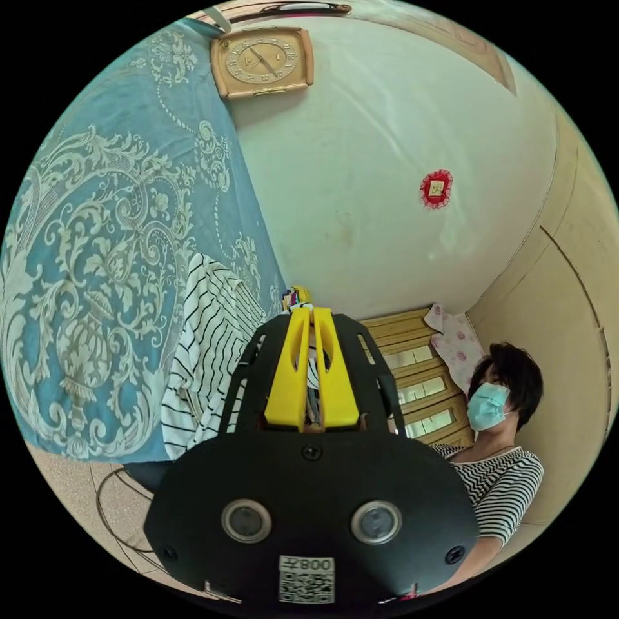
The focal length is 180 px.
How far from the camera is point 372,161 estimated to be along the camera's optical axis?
0.930m

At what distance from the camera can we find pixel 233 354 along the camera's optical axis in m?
0.545

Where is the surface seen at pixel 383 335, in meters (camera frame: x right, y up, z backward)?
(1.075, -0.304, -2.562)

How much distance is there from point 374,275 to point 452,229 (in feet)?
3.446

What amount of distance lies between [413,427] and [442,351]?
1.193m

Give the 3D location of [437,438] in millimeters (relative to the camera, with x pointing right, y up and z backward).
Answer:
(1683, -1645, -1723)

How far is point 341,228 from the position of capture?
1.398 m

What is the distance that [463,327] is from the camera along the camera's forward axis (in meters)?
2.423

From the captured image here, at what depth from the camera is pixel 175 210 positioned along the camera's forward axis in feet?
1.060

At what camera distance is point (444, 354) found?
222.6cm

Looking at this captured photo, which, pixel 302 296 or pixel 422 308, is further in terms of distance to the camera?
pixel 422 308

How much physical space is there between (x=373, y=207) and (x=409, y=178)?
380 mm

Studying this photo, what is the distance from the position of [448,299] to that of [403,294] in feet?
3.749

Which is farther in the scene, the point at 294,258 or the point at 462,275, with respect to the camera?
the point at 462,275

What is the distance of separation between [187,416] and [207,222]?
21.45 inches

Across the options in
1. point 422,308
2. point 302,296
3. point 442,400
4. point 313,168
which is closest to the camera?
point 313,168

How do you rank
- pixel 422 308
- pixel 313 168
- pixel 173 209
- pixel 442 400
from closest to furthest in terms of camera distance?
pixel 173 209, pixel 313 168, pixel 442 400, pixel 422 308

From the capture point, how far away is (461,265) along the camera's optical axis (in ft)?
6.356

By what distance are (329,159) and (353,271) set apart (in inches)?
44.98

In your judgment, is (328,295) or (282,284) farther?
(328,295)

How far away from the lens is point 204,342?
0.396m

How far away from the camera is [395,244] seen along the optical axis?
5.213 feet

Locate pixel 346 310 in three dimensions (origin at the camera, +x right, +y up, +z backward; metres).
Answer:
(0.480, 0.065, -2.470)
